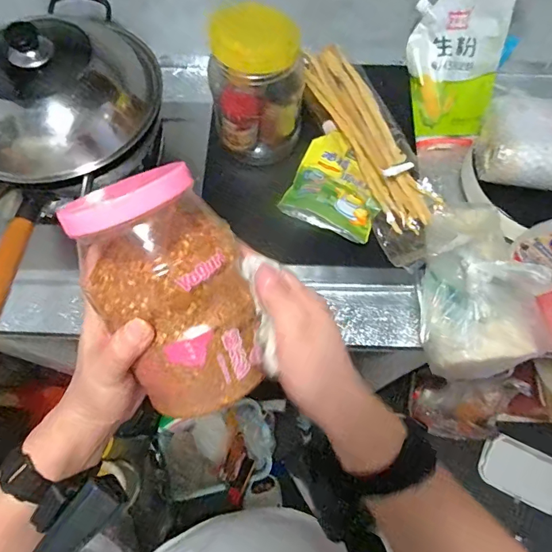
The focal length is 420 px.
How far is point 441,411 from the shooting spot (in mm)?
1185

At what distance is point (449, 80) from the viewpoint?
72.6 centimetres

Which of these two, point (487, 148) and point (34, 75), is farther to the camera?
point (487, 148)

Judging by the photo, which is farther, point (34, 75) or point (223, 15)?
point (34, 75)

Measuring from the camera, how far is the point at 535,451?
1317 millimetres

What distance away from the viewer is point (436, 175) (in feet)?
2.539

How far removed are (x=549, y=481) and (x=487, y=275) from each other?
1.079 metres

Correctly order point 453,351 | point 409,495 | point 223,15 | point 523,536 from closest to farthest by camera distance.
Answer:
point 409,495 < point 223,15 < point 453,351 < point 523,536

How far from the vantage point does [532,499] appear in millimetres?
1299

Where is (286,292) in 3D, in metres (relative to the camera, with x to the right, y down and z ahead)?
(0.007, 0.012, 0.300)

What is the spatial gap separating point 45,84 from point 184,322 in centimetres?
49.3

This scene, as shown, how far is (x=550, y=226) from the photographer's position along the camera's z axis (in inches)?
23.50

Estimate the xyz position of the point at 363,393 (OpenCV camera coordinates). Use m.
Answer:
(0.061, 0.082, 0.296)

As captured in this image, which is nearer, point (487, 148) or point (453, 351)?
point (453, 351)

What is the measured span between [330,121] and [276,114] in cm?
10.7

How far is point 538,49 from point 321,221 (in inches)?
22.89

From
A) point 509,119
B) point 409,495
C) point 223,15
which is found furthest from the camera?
point 509,119

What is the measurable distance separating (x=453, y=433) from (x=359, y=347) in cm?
68.3

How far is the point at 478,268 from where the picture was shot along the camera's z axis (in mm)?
588

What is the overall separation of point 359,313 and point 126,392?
44.6 centimetres

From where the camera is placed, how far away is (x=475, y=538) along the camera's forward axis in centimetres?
32.2

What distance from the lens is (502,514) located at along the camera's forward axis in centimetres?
122.1

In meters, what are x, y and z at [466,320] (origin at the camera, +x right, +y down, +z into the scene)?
(0.261, 0.061, 0.579)
